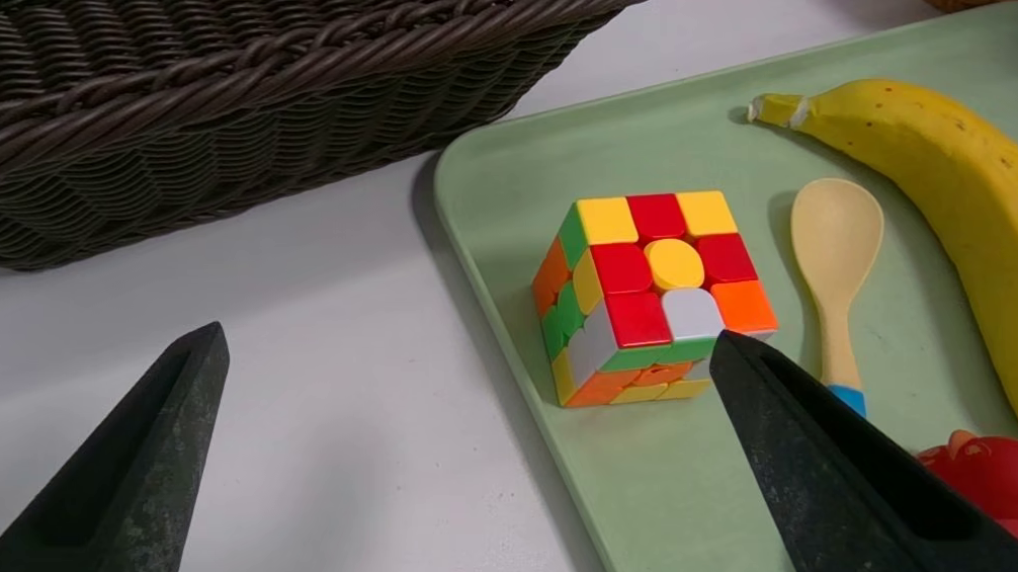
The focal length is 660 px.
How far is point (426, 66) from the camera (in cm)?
20.5
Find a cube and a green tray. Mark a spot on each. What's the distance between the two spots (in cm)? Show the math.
Cube: at (645, 284), depth ≈ 20.5 cm
Green tray: at (658, 140), depth ≈ 30.5 cm
Offset in the image plane ≈ 9.1 cm
Depth offset = 30.5 − 20.5 = 10.0 cm
Straight-line distance = √(offset in the image plane² + depth offset²) = √(9.1² + 10.0²) = 13.5 cm
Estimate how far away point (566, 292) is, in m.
0.230
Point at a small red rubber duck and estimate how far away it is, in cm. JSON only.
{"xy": [991, 469], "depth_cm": 21.1}
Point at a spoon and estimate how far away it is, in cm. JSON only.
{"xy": [838, 221], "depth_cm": 28.4}
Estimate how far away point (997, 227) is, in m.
0.264
